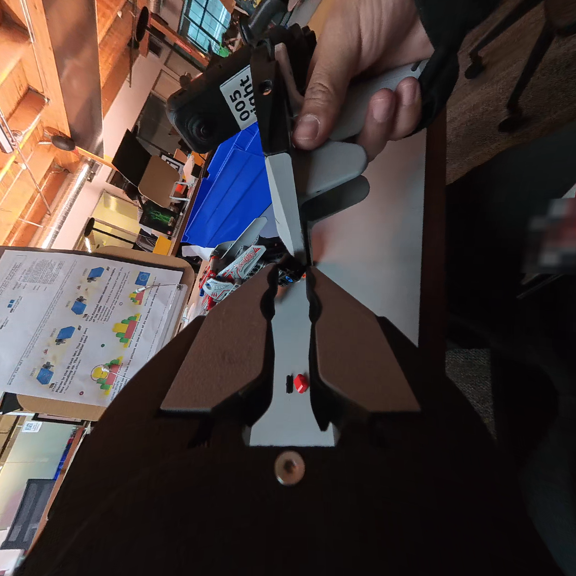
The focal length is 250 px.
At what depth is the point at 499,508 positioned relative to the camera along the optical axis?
0.046 m

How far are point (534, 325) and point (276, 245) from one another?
0.218 metres

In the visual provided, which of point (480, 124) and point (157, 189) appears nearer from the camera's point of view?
point (480, 124)

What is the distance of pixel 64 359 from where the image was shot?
1.580ft

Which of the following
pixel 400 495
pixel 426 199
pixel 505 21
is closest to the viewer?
pixel 400 495

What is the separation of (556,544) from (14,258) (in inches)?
35.95

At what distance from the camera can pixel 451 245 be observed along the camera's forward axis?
0.264 metres

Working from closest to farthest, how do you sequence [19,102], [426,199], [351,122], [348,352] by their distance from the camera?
[348,352] → [351,122] → [426,199] → [19,102]

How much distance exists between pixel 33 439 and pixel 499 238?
19.289 ft

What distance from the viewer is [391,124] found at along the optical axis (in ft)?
0.542

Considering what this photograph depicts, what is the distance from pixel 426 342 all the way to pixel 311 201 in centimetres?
11.6

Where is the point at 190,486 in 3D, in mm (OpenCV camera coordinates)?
(-18, 37, 47)

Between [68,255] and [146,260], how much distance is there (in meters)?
0.164

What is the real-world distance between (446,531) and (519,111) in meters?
1.229

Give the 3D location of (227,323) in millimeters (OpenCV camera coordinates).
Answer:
(-22, 13, 91)

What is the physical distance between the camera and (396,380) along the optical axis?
0.231ft

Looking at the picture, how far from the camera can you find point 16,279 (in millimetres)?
558

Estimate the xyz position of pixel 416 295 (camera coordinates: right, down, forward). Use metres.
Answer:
(0.085, 0.005, 0.165)

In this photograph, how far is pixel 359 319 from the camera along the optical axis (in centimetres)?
9.3

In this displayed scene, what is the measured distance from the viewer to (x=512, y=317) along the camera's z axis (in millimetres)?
203

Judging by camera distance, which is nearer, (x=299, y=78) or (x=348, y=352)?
(x=348, y=352)

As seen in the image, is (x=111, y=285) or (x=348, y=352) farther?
(x=111, y=285)

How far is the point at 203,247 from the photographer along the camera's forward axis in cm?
59.4
